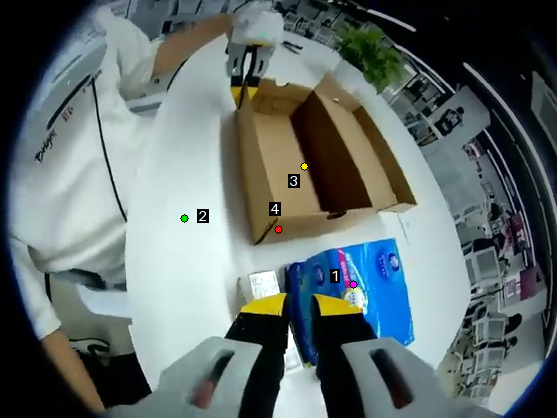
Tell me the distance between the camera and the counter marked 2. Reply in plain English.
Somewhere near 9.0 inches.
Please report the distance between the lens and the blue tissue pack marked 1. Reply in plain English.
About 5.5 inches from the camera.
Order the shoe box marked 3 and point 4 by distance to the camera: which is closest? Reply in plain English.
point 4
